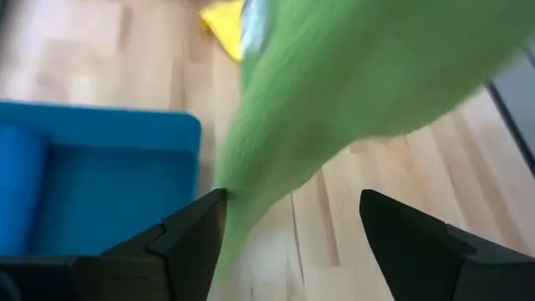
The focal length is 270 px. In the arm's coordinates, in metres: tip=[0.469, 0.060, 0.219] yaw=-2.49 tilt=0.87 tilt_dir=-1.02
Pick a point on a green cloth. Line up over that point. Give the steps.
Green cloth: at (369, 65)
Going straight down, the gripper lands at: (258, 265)
Gap right in the picture: about 0.010 m
Gap up in the picture: about 0.019 m
Picture right, in the arm's axes = (cos(yaw), sin(yaw)) = (cos(-2.49), sin(-2.49)) = (-0.795, -0.606)
Picture up, in the arm's axes = (-sin(yaw), cos(yaw)) = (0.606, -0.795)
Move = gap right * picture right + gap up * picture up = 0.010 * (-0.795, -0.606) + 0.019 * (0.606, -0.795) = (0.004, -0.021) m
Goal = tip + move = (0.469, 0.060) + (0.004, -0.021) = (0.473, 0.039) m
Length of the move = sqrt(0.004^2 + (-0.021)^2) = 0.021 m
Already lined up (within 0.02 m)? 0.021 >= 0.02, so no
